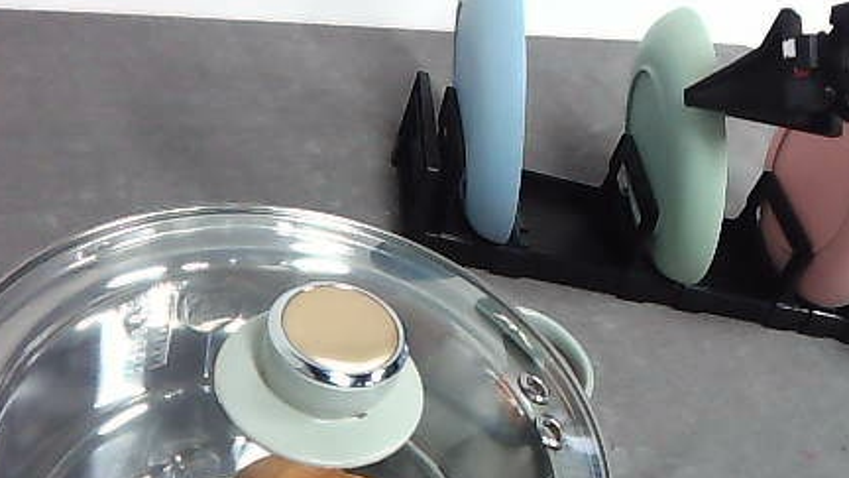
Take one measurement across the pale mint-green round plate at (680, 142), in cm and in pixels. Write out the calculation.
Real span ≈ 18.9 cm
Edge pixels: (661, 19), (697, 280)
Apparent span = √((697 − 661)² + (280 − 19)²) = 263 px
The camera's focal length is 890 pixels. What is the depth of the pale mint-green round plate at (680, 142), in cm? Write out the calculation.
Depth = focal length × real span ÷ apparent span = 890 × 18.9 ÷ 263 = 64.0 cm
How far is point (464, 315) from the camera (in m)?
0.41
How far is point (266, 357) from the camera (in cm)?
28.8
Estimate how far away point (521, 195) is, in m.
0.73
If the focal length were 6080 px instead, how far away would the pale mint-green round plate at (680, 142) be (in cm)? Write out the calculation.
Depth = focal length × real span ÷ apparent span = 6080 × 18.9 ÷ 263 = 436.9 cm
